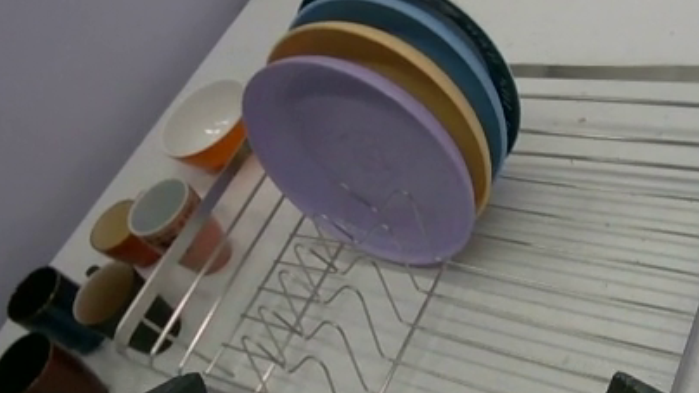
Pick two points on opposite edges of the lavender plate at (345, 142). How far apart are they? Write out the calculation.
Actual size ≈ 18.8 cm
Edge pixels: (259, 72), (464, 243)
Size in the image = √((464 - 259)² + (243 - 72)²) = 267 px
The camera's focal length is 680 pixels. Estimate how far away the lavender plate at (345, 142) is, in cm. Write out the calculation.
Depth = focal length · actual size / size in the image = 680 · 18.8 / 267 = 47.9 cm
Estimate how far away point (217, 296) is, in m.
0.66
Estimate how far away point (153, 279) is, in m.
0.57
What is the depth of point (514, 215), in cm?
56.7
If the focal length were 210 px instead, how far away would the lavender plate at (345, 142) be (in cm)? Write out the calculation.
Depth = focal length · actual size / size in the image = 210 · 18.8 / 267 = 14.8 cm
